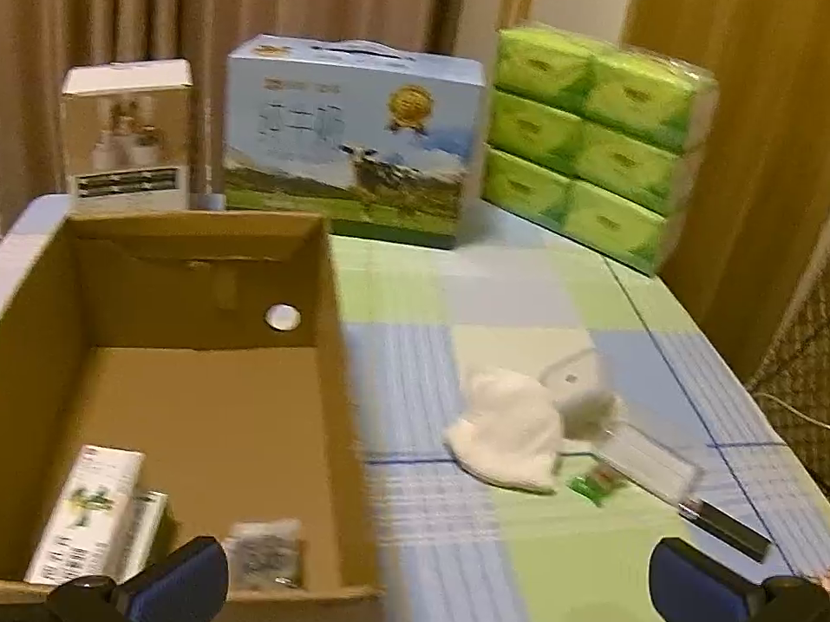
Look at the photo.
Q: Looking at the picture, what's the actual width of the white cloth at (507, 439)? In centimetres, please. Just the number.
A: 7.9
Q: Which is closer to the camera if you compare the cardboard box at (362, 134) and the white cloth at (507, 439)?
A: white cloth
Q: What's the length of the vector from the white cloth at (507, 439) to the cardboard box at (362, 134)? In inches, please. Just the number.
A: 14.9
